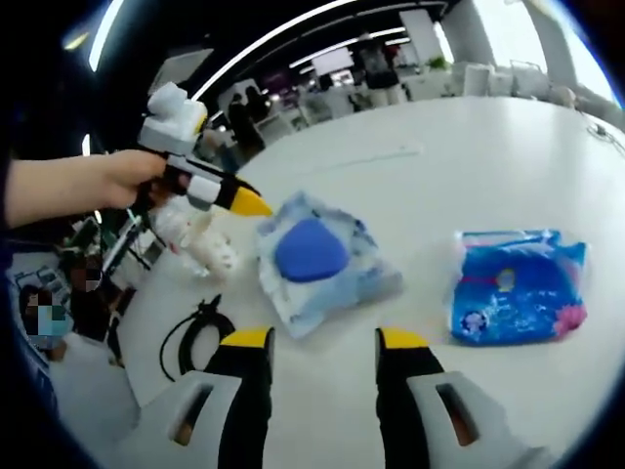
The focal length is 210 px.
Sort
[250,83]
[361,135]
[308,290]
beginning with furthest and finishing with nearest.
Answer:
[250,83] → [361,135] → [308,290]

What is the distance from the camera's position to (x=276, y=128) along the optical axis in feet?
8.038

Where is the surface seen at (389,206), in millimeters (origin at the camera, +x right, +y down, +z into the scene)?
(84, -40, 250)

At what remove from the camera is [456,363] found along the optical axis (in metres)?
0.099

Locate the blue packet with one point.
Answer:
(517, 299)

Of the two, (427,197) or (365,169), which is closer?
(427,197)

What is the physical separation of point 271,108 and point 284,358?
11.031 feet

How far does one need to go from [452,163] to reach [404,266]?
0.209m

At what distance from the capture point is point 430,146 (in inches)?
12.96

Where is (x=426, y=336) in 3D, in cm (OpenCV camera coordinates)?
(7.6, 7.2, 12.5)

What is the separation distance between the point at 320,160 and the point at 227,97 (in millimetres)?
4969

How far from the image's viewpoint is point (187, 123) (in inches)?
6.17

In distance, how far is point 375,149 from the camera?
40.9 cm

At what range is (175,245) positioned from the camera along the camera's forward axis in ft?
0.852

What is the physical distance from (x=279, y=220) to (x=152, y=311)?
13.75 inches

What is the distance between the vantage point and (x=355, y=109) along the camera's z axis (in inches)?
101.08

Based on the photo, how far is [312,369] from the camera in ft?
0.462

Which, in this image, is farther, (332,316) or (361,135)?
(361,135)
